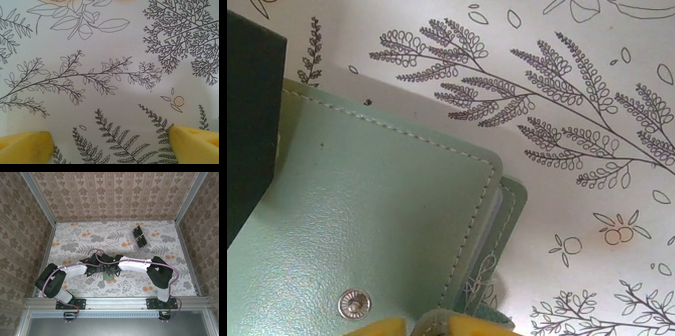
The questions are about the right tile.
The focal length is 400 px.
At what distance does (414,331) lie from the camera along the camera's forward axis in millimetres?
94

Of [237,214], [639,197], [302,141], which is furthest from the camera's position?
[639,197]

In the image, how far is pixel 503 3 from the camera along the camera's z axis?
117mm

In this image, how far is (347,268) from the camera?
107mm

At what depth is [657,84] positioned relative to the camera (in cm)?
12.2

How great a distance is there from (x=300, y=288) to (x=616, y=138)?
0.339ft

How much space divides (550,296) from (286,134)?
9.5 centimetres

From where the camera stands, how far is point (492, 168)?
0.347 feet

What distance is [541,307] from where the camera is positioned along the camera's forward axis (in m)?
0.128

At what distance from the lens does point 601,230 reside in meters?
0.126

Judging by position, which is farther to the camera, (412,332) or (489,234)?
(489,234)

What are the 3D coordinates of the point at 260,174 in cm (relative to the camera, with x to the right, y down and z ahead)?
(-4.6, 0.2, 9.1)

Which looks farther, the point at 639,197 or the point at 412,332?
the point at 639,197

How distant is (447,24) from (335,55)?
0.034 m

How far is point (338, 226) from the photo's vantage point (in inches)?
4.19

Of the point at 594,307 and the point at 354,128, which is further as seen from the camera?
the point at 594,307

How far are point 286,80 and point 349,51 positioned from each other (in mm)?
21

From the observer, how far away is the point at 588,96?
0.398 ft

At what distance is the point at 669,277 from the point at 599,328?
1.08 inches

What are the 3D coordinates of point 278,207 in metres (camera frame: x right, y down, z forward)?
(-0.048, 0.011, 0.106)

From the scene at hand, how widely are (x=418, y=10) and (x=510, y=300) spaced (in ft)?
0.308

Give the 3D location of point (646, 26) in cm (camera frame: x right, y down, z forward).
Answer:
(5.7, -4.1, 12.0)

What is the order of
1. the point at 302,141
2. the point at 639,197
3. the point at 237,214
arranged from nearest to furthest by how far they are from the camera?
the point at 237,214
the point at 302,141
the point at 639,197
